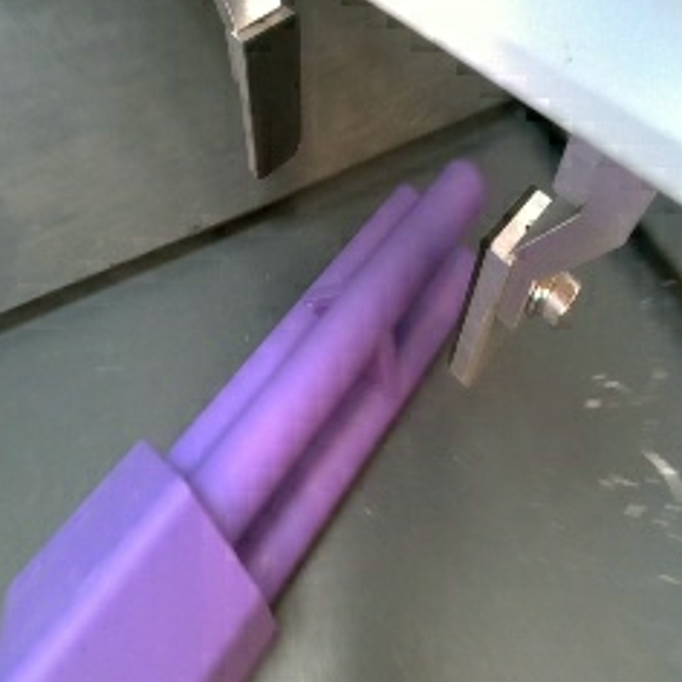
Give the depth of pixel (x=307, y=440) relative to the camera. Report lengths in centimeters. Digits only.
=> 11.2
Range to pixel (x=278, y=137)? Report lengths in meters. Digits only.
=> 0.141
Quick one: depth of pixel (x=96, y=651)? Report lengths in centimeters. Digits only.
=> 8.0
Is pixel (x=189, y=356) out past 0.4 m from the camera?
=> no
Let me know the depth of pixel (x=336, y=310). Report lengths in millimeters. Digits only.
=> 121
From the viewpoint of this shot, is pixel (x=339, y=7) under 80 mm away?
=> no
